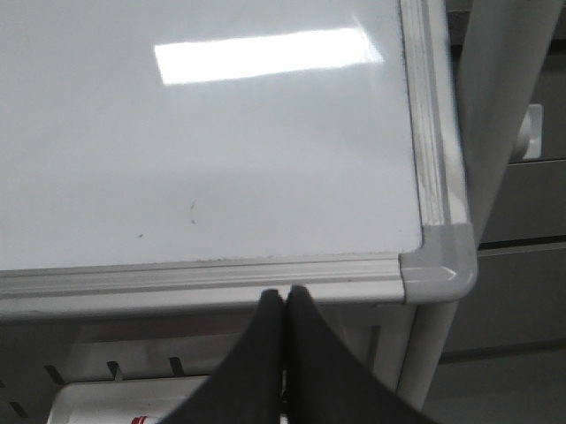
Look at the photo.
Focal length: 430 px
Say which is more distant from the camera: the spot at 309,356 or the spot at 248,206.

the spot at 248,206

Is the spot at 238,411 more than 6 inches from where the picture was taken?

no

In this picture, how far from the camera is the spot at 81,85, in inches?

7.7 inches

If I'm looking through this camera, how far away is the spot at 391,110, in inches?

7.7 inches

How far does the spot at 462,64 lie from the point of view of this shot, in inches?

7.6 inches

How far is the spot at 459,216 from where the picture was taken, in inches?

7.2 inches

